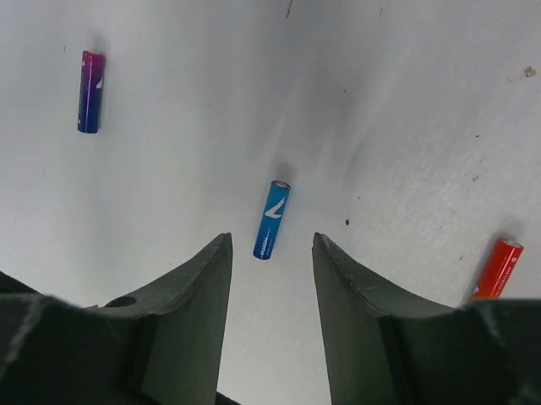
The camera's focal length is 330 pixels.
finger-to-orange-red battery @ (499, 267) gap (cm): 11
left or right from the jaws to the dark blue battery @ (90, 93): left
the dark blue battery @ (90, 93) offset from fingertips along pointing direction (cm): 8
